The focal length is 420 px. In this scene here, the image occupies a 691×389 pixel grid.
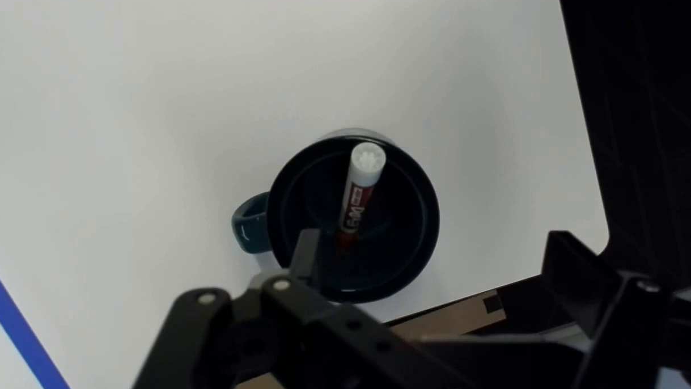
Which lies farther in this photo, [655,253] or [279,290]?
[655,253]

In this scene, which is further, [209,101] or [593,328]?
[209,101]

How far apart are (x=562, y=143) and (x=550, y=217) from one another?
60 mm

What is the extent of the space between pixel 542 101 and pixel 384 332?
280 millimetres

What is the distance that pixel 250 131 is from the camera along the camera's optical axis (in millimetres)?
318

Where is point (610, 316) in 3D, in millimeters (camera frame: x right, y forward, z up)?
(60, 93, -28)

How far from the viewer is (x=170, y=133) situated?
1.046 feet

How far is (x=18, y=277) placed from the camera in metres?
0.347

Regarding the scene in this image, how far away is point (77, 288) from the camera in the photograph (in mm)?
350

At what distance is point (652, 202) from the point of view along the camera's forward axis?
1208mm

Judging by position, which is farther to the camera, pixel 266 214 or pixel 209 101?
pixel 209 101

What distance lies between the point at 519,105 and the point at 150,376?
0.303 meters

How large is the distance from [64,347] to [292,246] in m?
0.258

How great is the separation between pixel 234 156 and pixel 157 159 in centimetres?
6.0

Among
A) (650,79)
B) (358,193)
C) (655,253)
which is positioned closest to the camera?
(358,193)

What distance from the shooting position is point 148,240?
340 millimetres

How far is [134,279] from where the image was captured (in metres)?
0.348

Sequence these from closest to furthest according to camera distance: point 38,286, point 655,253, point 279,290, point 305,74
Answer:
1. point 279,290
2. point 305,74
3. point 38,286
4. point 655,253

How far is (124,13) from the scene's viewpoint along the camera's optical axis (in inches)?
11.74

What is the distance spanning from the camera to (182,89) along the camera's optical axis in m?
0.311

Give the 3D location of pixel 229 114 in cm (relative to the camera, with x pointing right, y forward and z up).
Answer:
(-8.7, 31.5, 6.0)

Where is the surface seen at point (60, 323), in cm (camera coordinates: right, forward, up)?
(-24.3, 35.8, -11.0)

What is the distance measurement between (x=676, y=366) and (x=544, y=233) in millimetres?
235
